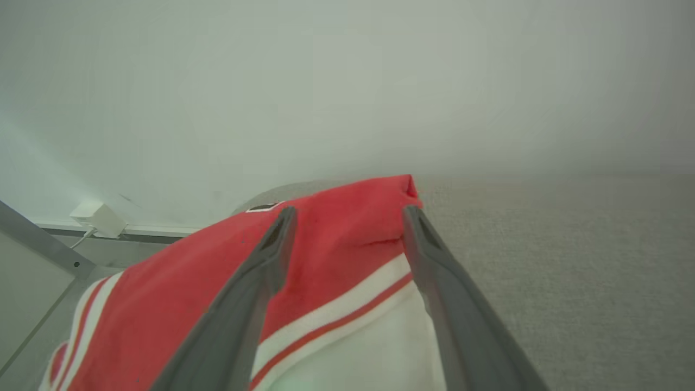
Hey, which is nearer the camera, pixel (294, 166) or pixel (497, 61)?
Pixel (497, 61)
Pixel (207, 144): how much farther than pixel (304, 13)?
Roughly 5.1 in
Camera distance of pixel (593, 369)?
Roughly 5.2 in
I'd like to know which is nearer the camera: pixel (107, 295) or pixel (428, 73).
Pixel (107, 295)
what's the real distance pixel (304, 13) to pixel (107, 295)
Roughly 12.1 in
